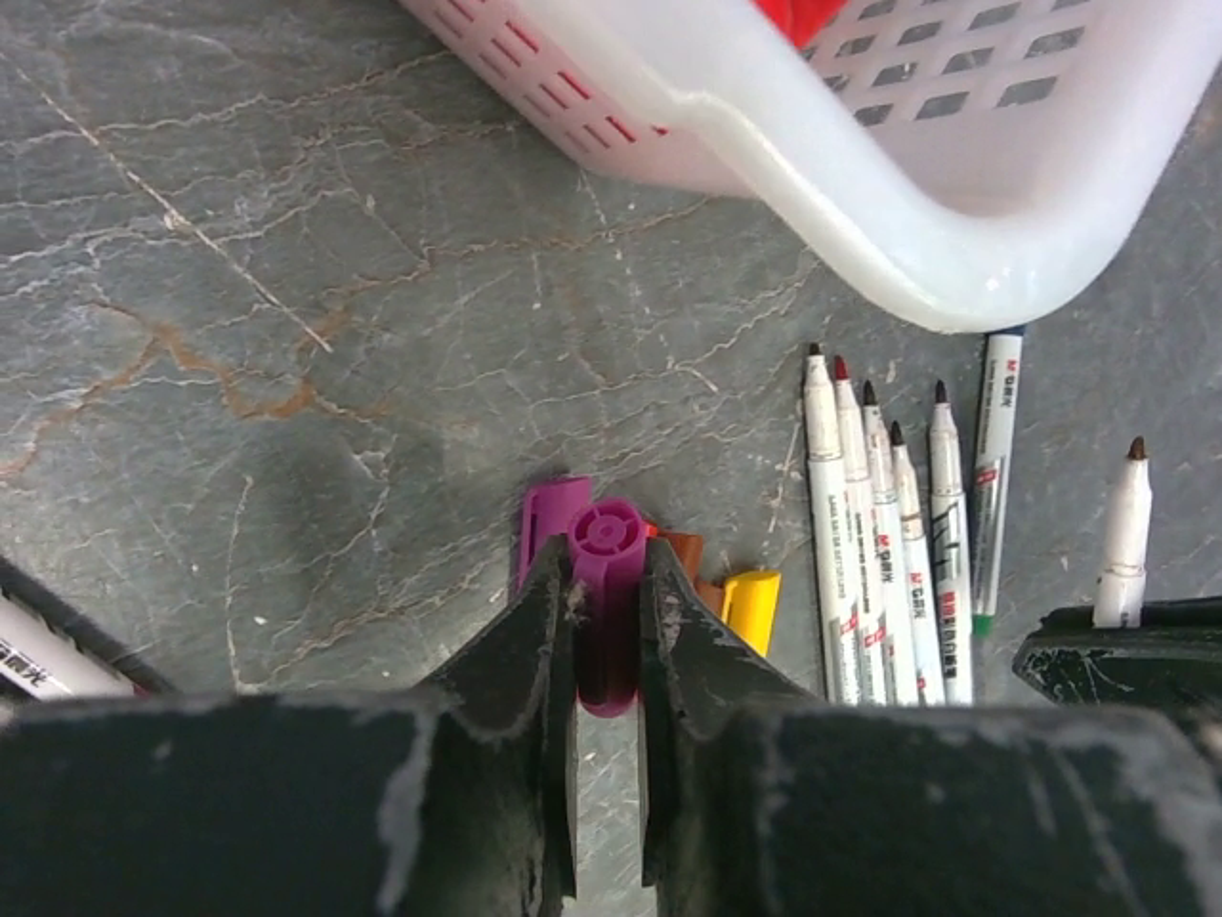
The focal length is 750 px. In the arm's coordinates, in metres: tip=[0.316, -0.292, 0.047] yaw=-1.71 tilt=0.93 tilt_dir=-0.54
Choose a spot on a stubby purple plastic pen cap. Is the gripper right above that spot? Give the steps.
Stubby purple plastic pen cap: pixel (608, 539)
Where the gripper would land: (547, 532)
Gap right in the image ≈ -0.015 m, ignoring height (the point only appears right of the landing spot because of the viewpoint)
Gap up in the image ≈ 0.008 m
Image right, in the arm's axes = (cos(yaw), sin(yaw)) = (cos(-1.71), sin(-1.71)) = (-0.139, -0.990)
Image up, in the arm's axes = (-sin(yaw), cos(yaw)) = (0.990, -0.139)
Move = gap right × image right + gap up × image up = -0.015 × (-0.139, -0.990) + 0.008 × (0.990, -0.139) = (0.010, 0.014) m
Goal = tip + move = (0.316, -0.292) + (0.010, 0.014) = (0.326, -0.278) m
Distance to move = √(0.010² + 0.014²) = 0.017 m
Lined up (within 0.02 m)? 0.017 < 0.02, so yes
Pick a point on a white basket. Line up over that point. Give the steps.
White basket: pixel (965, 153)
Where the gripper would land: (547, 532)
Gap right in the image ≈ 0.032 m
Gap up in the image ≈ 0.066 m
Image right, in the arm's axes = (cos(yaw), sin(yaw)) = (cos(-1.71), sin(-1.71)) = (-0.139, -0.990)
Image up, in the arm's axes = (-sin(yaw), cos(yaw)) = (0.990, -0.139)
Move = gap right × image right + gap up × image up = 0.032 × (-0.139, -0.990) + 0.066 × (0.990, -0.139) = (0.061, -0.041) m
Goal = tip + move = (0.316, -0.292) + (0.061, -0.041) = (0.377, -0.333) m
Distance to move = √(0.061² + (-0.041)²) = 0.073 m
Lined up before the move (within 0.02 m)? 0.073 ≥ 0.02, so no
